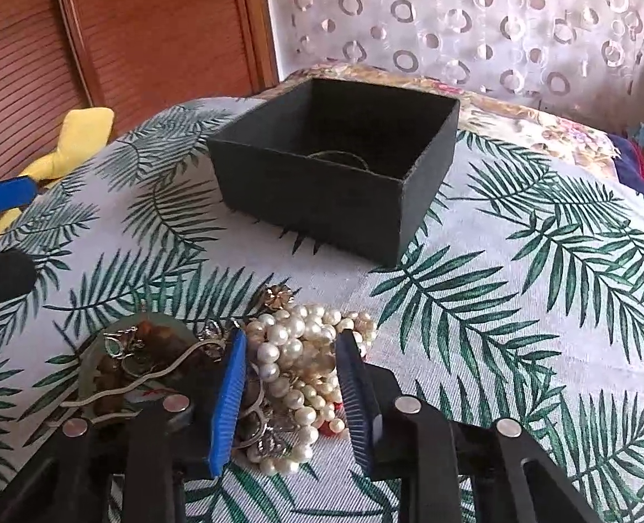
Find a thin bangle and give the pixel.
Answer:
(338, 156)

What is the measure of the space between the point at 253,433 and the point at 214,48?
126.2cm

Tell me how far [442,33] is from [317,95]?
185.2 cm

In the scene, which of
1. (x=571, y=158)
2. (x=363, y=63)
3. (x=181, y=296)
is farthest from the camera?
(x=363, y=63)

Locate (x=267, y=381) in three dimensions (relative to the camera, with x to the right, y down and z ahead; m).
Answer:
(-0.019, 0.044, 0.117)

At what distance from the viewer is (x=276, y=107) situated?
235 mm

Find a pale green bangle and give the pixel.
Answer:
(95,369)

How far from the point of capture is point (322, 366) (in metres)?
0.121

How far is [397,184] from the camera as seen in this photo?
14.2 centimetres

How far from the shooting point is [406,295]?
0.171 metres

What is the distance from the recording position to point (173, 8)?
773mm

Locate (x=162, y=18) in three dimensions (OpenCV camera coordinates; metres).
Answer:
(-0.473, -0.751, 0.760)

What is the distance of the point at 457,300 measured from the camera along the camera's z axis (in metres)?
0.166

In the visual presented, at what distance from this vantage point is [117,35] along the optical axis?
25.90 inches

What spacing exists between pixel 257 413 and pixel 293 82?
1.317 meters

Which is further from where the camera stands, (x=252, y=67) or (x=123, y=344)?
(x=252, y=67)

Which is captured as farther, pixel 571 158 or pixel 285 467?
pixel 571 158

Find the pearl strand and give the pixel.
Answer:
(294, 352)

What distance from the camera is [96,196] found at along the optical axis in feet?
0.890

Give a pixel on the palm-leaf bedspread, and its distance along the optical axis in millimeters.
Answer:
(541, 270), 172 millimeters

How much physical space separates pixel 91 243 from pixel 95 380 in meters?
0.134
